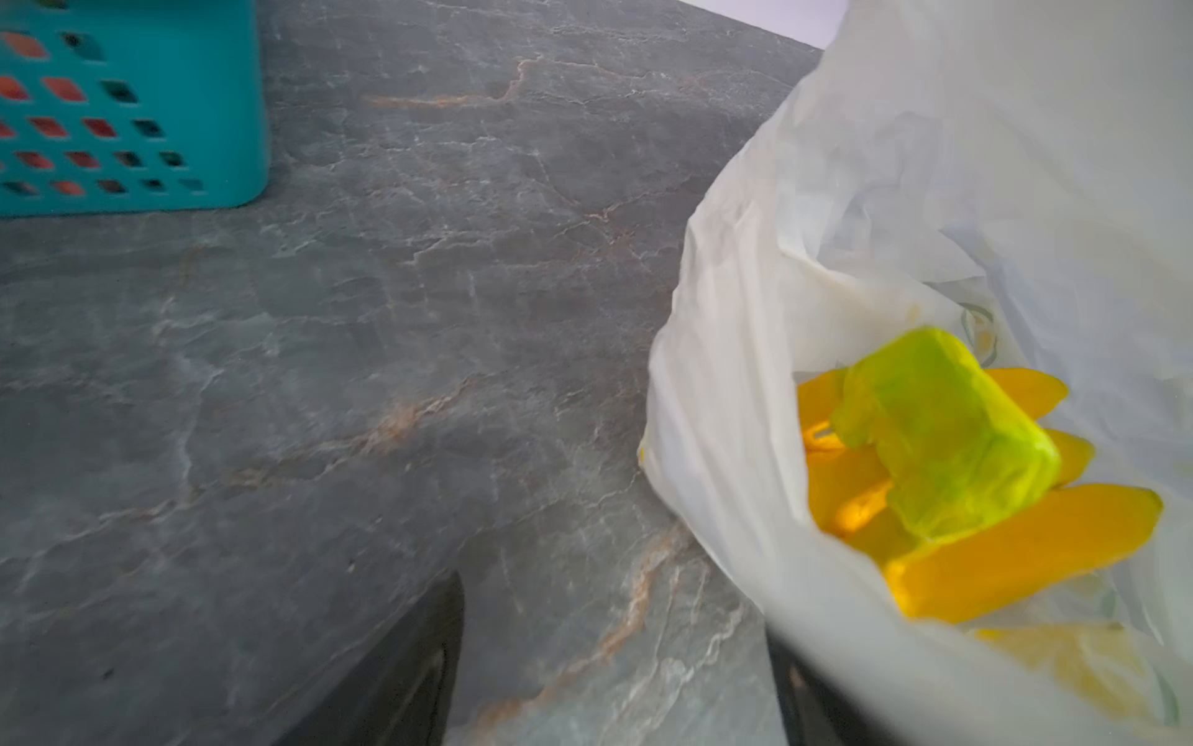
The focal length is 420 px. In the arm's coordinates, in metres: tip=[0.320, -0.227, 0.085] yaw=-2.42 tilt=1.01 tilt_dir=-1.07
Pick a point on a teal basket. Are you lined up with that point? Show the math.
Teal basket: at (134, 125)
Going straight down, the gripper lands at: (535, 613)
Gap right in the picture ≈ -0.140 m
Gap up in the picture ≈ 0.121 m
Picture right, in the arm's axes = (cos(yaw), sin(yaw)) = (cos(-2.42), sin(-2.42)) = (-0.751, -0.661)
Picture up, in the arm's axes = (-sin(yaw), cos(yaw)) = (0.661, -0.751)
Move = gap right × picture right + gap up × picture up = -0.140 × (-0.751, -0.661) + 0.121 × (0.661, -0.751) = (0.185, 0.002) m
Goal = tip + move = (0.320, -0.227) + (0.185, 0.002) = (0.505, -0.225) m
Length of the move = √(0.185² + 0.002²) = 0.185 m
Lined up (within 0.02 m)? 0.185 ≥ 0.02, so no
